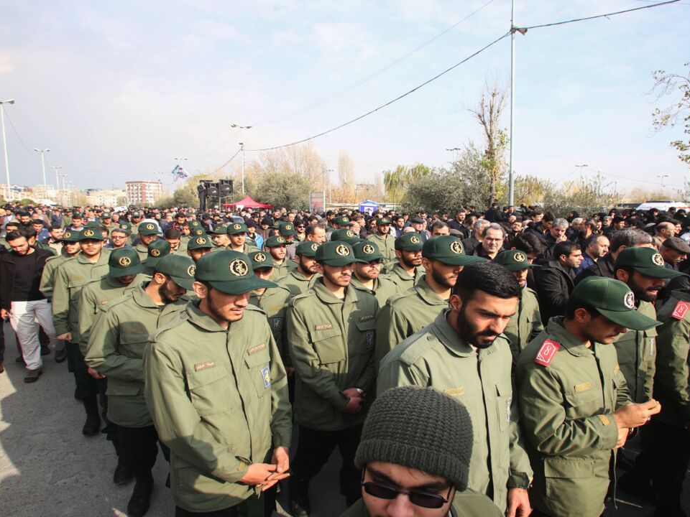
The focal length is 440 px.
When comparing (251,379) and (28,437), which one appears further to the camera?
(28,437)

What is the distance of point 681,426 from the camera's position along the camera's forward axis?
3105 millimetres

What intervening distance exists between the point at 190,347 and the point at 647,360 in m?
3.04

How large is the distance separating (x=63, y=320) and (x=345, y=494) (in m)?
3.98

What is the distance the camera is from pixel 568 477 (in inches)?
92.4

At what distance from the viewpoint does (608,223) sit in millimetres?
11361

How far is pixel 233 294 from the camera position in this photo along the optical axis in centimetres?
244

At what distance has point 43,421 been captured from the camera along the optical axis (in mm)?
5176

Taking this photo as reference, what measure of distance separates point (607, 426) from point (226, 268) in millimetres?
2211

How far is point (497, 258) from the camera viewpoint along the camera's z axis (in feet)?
14.2

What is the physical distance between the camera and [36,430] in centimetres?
498

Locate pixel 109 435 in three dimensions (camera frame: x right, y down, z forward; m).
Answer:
(-2.18, 1.65, 4.18)

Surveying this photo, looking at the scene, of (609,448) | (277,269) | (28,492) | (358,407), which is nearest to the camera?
(609,448)

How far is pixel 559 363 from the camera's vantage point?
2304 mm

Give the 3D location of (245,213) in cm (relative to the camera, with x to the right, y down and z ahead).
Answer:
(-516, -234, 2310)

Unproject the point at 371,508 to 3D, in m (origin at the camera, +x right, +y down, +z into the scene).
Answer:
(0.08, 0.69, 1.20)

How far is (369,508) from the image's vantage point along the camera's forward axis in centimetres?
120

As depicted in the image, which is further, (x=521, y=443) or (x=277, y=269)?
(x=277, y=269)

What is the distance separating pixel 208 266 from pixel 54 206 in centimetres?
5647

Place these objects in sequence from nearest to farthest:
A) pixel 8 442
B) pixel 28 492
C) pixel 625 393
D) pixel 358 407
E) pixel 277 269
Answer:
pixel 625 393, pixel 358 407, pixel 28 492, pixel 8 442, pixel 277 269

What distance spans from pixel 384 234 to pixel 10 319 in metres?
6.58

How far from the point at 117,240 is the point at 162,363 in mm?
5587

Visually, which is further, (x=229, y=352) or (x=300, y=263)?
(x=300, y=263)
